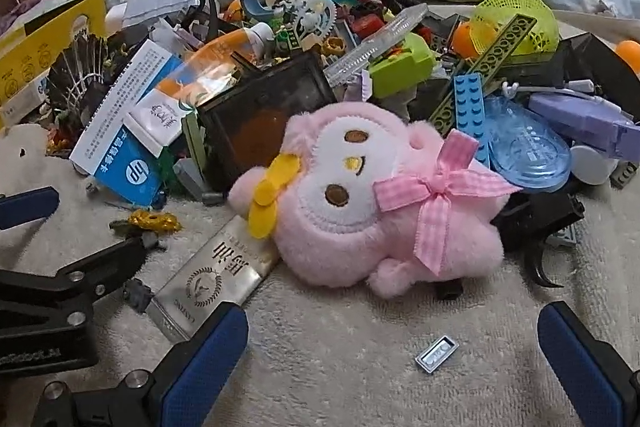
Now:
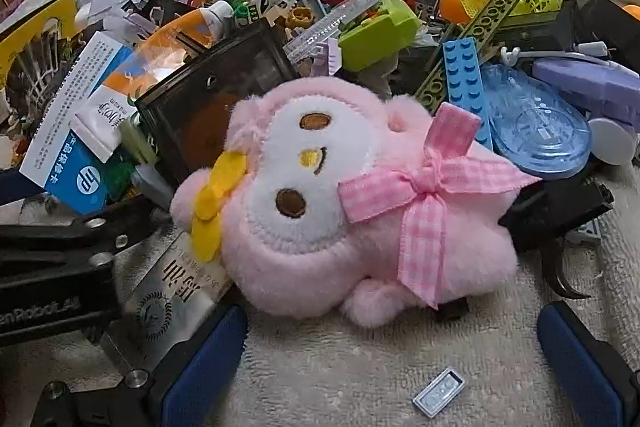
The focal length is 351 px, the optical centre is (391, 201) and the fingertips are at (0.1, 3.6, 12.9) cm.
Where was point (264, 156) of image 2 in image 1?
[315, 159]
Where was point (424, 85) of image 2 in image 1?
[437, 112]
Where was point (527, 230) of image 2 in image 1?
[512, 230]
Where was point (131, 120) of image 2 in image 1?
[193, 122]
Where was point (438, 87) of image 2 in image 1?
[447, 114]
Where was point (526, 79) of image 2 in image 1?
[522, 110]
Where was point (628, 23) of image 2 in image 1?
[614, 64]
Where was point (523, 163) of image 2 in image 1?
[513, 180]
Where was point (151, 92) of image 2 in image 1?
[211, 101]
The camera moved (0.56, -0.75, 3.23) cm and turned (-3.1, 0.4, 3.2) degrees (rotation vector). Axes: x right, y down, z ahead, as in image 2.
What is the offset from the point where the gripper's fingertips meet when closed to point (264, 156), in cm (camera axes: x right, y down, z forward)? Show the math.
In image 1: (315, 159)
Lens distortion: too large to triangulate
Depth ≈ 9.3 cm
Right of the camera = (x − centre x) × depth ÷ focal length = (264 − 391) × 9.3 ÷ 351 = -3.4 cm
Down from the camera = (y − centre y) × depth ÷ focal length = (156 − 201) × 9.3 ÷ 351 = -1.2 cm
Offset = (right, down, depth) − fingertips = (-3.4, -1.2, 9.3) − (0.1, 3.6, 12.9) = (-3.5, -4.8, -3.6) cm
Between the fingers? no
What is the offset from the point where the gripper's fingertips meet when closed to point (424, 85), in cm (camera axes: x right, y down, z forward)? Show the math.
In image 1: (437, 112)
Lens distortion: small
Without the rotation = (437, 112) rotated by (3.1, -0.4, -3.2) degrees = (430, 89)
Parallax in x = 430 − 424 = 6 px, too small to triangulate
Depth ≈ 16.2 cm
Right of the camera ≈ 1.6 cm
Down from the camera ≈ -5.6 cm
Offset = (right, down, depth) − fingertips = (1.6, -5.6, 16.2) − (0.1, 3.6, 12.9) = (1.5, -9.2, 3.3) cm
Between the fingers? no
